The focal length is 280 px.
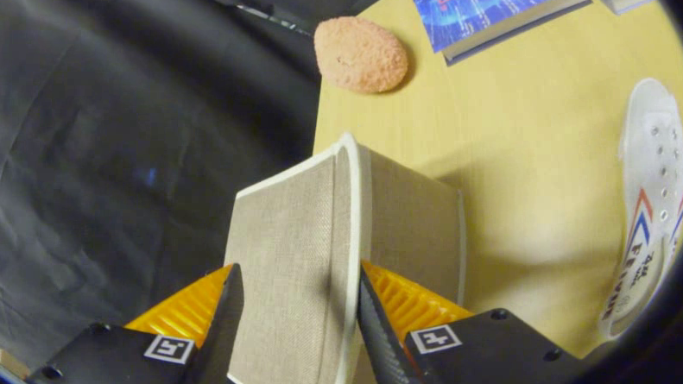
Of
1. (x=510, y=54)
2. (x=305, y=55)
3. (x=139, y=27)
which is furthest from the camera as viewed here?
(x=305, y=55)

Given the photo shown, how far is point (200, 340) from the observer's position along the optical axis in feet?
0.235

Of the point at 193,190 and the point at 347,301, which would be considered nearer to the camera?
the point at 347,301

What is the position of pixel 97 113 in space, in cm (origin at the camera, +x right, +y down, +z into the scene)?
(-47.5, -16.3, 38.0)

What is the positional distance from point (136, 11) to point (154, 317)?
76.6 centimetres

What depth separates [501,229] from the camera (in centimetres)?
25.9

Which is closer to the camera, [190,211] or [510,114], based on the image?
[510,114]

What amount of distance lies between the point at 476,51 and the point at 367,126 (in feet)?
0.734

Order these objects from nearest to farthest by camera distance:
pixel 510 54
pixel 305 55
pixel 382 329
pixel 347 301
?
pixel 382 329 → pixel 347 301 → pixel 510 54 → pixel 305 55

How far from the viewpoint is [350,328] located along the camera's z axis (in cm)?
11.9

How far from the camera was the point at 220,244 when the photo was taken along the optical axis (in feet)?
1.867

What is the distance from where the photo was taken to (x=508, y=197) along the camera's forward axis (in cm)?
26.1

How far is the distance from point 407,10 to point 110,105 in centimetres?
62.8

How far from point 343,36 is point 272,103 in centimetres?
35.0

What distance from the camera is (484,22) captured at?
0.846 feet

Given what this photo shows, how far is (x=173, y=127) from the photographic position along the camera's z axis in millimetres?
497

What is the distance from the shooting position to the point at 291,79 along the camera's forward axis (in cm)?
69.6

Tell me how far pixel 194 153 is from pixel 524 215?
58.3 centimetres

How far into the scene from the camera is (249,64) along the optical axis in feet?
2.045

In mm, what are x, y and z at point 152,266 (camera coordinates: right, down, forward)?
(-371, 189, 464)

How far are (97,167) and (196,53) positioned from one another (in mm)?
388

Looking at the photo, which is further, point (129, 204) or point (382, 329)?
point (129, 204)

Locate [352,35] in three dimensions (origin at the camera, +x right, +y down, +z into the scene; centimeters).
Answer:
(2.6, -26.7, 36.7)
